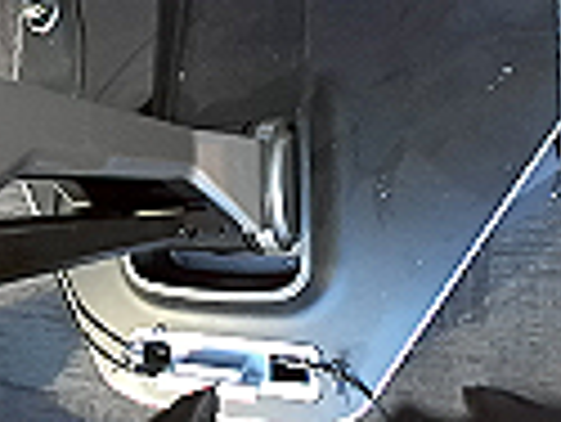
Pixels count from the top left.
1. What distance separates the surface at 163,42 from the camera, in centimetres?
Somewhere near 48.8 cm.
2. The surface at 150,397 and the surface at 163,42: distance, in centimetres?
Estimated: 42.2 cm.
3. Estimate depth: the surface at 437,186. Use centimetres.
About 37.0 cm.
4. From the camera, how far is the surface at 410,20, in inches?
It's 15.2 in away.
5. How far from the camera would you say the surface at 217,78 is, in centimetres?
It's 47.9 cm away.
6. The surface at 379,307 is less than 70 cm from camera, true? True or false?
True.
